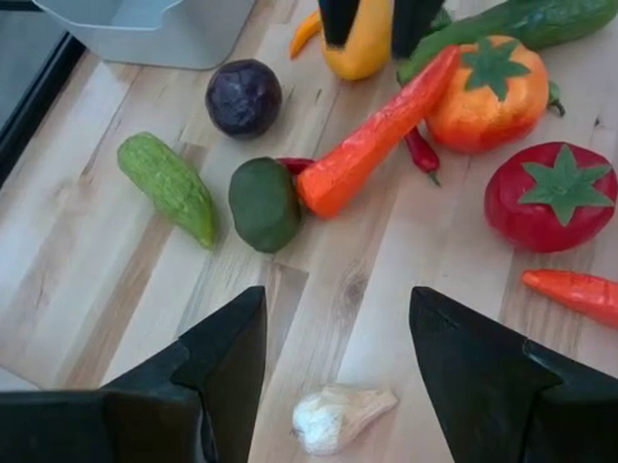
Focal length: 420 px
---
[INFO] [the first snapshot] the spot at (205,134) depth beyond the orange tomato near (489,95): 120 mm
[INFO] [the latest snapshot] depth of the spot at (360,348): 284 mm
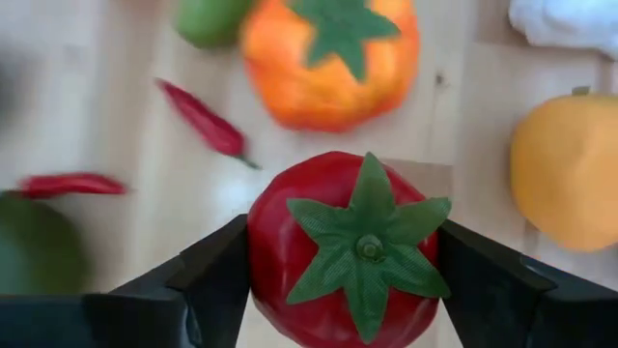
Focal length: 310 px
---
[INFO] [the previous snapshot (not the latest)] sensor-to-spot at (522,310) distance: 267 mm
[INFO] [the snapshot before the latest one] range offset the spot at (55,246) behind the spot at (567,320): 127 mm
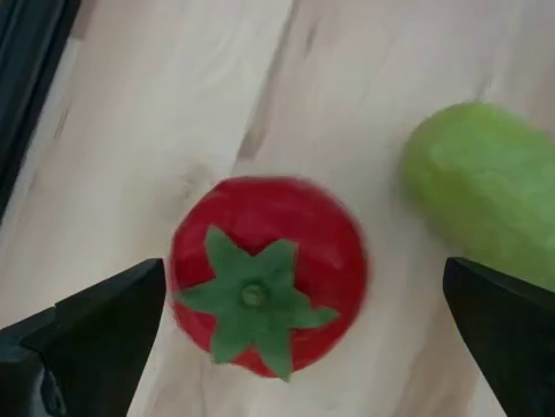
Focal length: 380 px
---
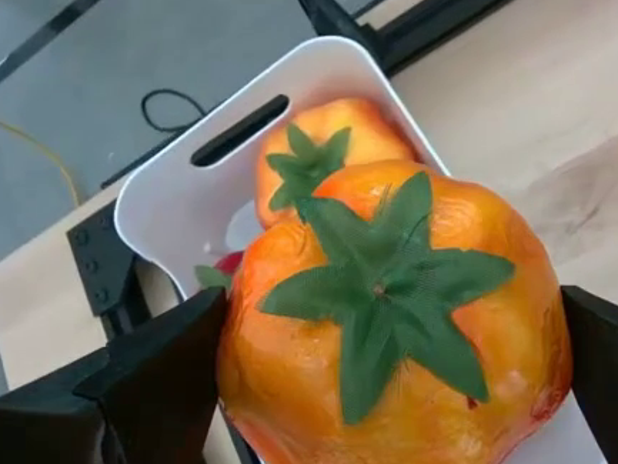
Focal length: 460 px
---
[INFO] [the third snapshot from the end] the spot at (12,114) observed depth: 183 mm
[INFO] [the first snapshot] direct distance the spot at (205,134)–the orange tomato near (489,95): 244 mm
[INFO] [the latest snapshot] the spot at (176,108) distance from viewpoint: 1390 mm
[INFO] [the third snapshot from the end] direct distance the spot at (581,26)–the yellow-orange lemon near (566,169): 69 mm
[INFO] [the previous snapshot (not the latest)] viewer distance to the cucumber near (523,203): 122 mm
